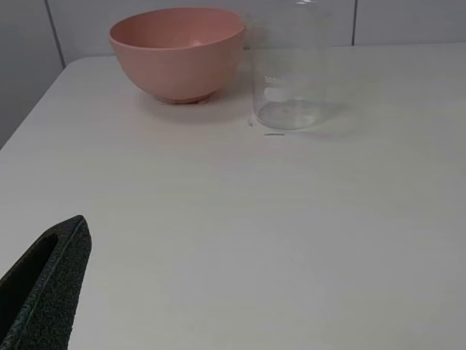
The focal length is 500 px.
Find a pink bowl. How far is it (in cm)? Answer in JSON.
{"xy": [172, 50], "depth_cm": 48.0}
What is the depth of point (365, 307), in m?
0.320
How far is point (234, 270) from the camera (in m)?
0.353
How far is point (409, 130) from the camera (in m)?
0.487
